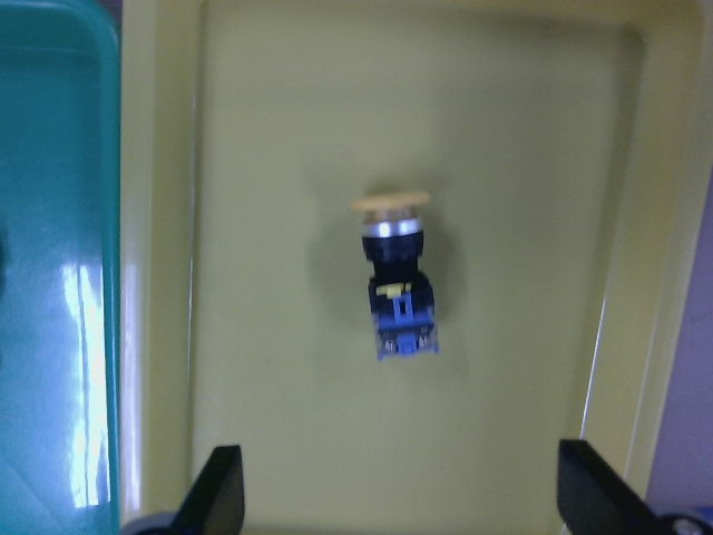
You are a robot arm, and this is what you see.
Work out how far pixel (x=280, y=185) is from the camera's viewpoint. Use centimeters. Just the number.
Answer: 25.9
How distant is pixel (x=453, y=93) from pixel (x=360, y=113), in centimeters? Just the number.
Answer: 4.7
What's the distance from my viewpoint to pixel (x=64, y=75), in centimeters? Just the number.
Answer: 24.7
